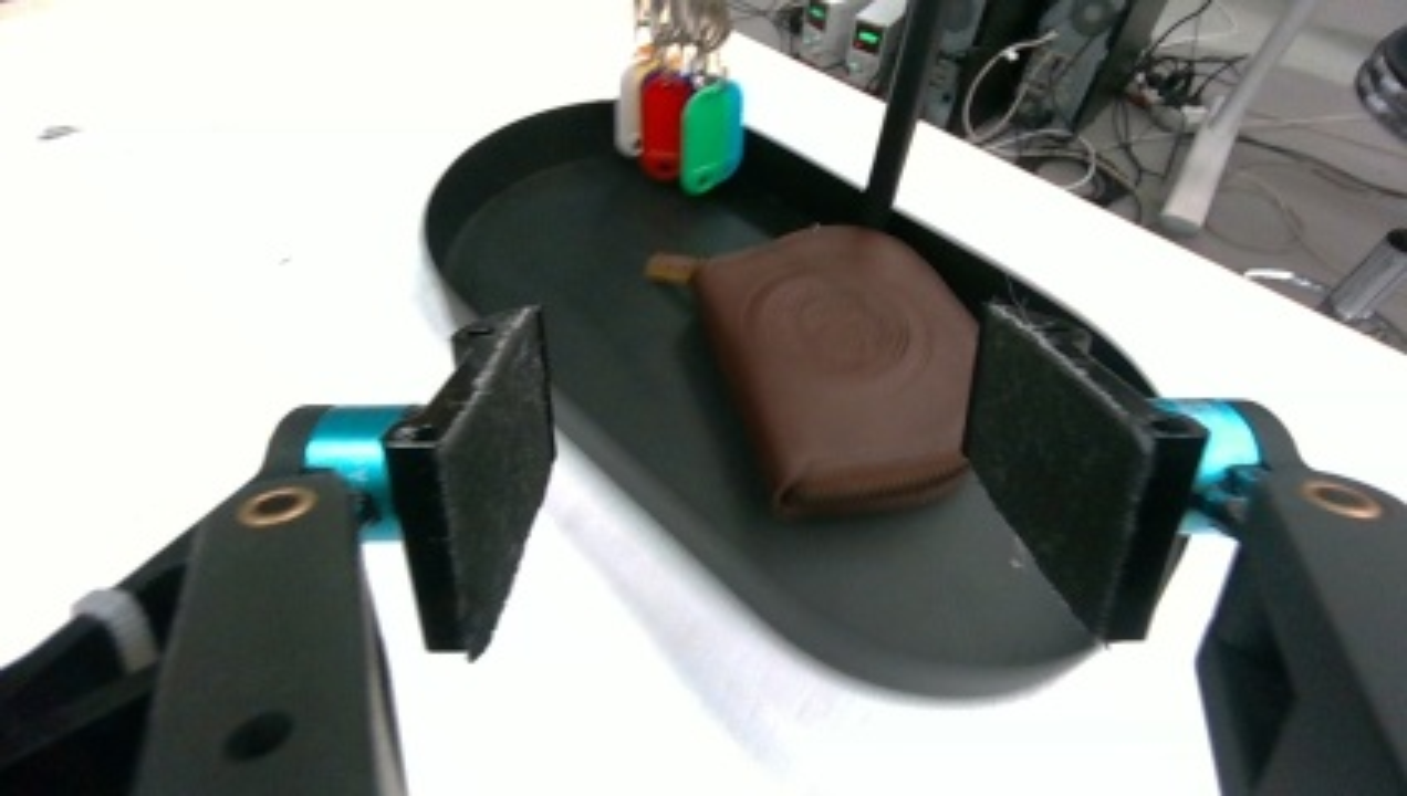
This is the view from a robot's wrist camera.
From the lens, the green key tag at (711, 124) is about 29.3 centimetres away.
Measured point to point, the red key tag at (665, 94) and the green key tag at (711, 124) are 2.3 centimetres apart.
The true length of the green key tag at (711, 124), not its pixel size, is 4.3 centimetres.
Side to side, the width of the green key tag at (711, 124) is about 2.5 centimetres.
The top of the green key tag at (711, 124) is 5.9 centimetres above the table.
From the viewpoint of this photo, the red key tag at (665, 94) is 29.5 centimetres away.
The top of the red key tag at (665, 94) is 5.6 centimetres above the table.
